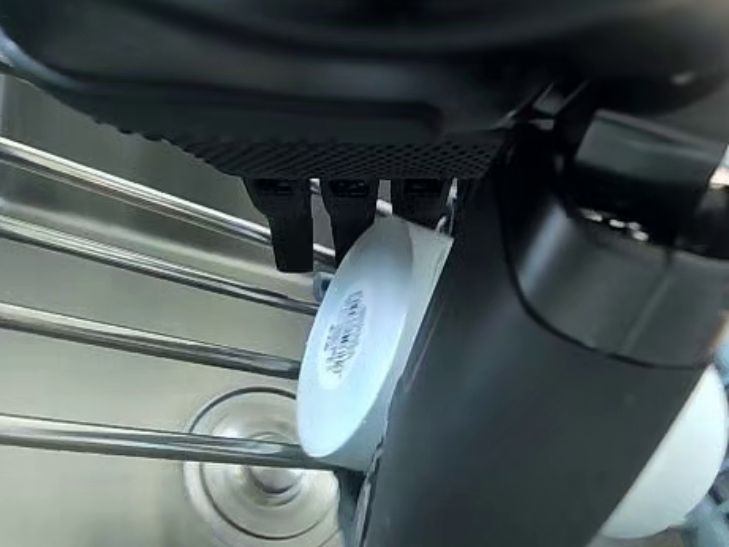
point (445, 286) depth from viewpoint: 3 inches.
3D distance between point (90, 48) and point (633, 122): 2 inches.
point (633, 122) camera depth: 2 inches.
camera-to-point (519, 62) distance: 2 inches.
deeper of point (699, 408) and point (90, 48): Point (699, 408).
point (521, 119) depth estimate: 2 inches.
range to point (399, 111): 2 inches.
